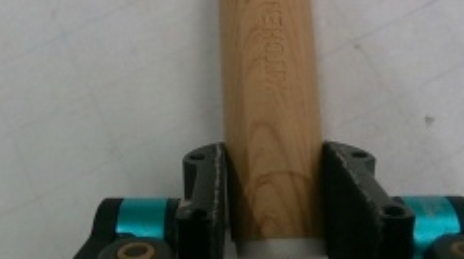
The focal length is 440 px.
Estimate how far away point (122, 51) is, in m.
0.122
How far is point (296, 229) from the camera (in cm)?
8.2
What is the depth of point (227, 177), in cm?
9.2
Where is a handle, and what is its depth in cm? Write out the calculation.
Location: (272, 120)
Edges: (224, 91), (317, 86)
Span in the image = √((317 - 224)² + (91 - 86)²) = 93 px
True span ≈ 2.0 cm
Depth = focal length × true span / span in the image = 440 × 2.0 / 93 = 9.5 cm
